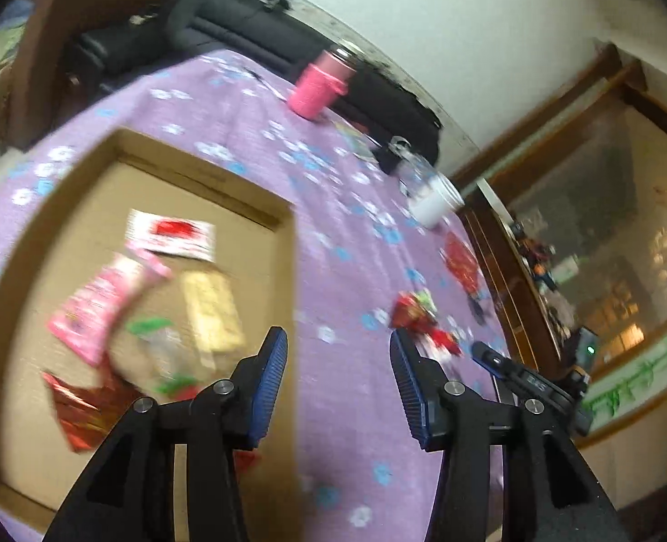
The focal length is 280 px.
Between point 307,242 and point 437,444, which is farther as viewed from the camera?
point 307,242

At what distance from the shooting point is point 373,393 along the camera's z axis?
0.273 meters

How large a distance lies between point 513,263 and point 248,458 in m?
1.340

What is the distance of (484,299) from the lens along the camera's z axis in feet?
2.105

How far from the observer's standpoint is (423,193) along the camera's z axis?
590 millimetres

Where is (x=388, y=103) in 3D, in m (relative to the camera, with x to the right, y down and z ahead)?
(0.315, -0.962, 1.387)

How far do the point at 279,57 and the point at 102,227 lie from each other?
1424 millimetres

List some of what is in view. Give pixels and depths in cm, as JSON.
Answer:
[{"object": "pink packet", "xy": [105, 303], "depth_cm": 13.4}, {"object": "yellow biscuit pack", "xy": [212, 307], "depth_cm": 19.6}, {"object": "white cup", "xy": [433, 198], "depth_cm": 57.5}, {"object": "shallow cardboard box", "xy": [287, 262], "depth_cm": 25.3}, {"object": "pink-sleeved bottle", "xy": [319, 85], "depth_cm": 46.5}]

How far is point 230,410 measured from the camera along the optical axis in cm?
6.8

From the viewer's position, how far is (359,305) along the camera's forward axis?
33.4 centimetres

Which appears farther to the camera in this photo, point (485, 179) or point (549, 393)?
point (485, 179)

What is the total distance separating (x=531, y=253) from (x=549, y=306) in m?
0.285

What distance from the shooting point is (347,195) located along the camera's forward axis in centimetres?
45.0

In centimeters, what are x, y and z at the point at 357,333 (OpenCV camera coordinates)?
(2.6, 6.9, 30.7)

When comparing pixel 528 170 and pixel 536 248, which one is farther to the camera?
pixel 528 170

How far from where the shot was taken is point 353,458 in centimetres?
21.4

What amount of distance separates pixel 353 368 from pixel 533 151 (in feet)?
5.722

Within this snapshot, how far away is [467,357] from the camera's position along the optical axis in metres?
0.448
